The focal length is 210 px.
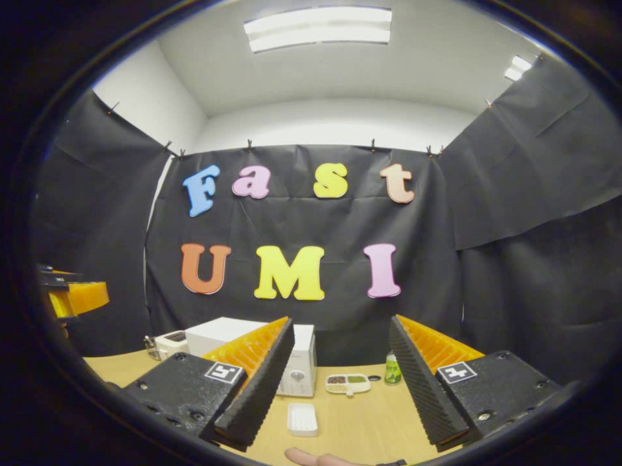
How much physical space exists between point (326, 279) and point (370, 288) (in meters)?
0.218

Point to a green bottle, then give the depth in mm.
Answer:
(392, 369), 516 mm

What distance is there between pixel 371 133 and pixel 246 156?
1.176 meters

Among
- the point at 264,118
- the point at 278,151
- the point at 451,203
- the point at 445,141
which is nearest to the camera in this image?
the point at 451,203

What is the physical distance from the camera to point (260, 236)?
106.9cm

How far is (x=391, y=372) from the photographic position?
51.6cm

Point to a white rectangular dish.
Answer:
[302, 419]

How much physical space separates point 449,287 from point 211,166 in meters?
1.641

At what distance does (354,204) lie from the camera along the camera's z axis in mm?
1089

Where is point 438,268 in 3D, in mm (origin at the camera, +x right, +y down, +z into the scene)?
(672, 213, 929)

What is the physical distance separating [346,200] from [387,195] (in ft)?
0.768

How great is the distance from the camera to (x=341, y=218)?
1074 millimetres

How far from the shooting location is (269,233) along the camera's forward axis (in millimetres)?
1072

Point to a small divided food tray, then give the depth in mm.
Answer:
[346, 383], 556 mm

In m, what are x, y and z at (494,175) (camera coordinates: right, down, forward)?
(0.829, -0.317, 0.633)

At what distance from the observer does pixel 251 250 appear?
3.433 feet

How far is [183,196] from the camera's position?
112.4cm

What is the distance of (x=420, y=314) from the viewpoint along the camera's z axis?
87.6 centimetres

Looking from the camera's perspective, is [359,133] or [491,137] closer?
[491,137]

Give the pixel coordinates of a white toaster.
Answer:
[168, 342]

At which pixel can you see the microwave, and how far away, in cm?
[301, 362], 48.7 cm

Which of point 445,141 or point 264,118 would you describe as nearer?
point 445,141
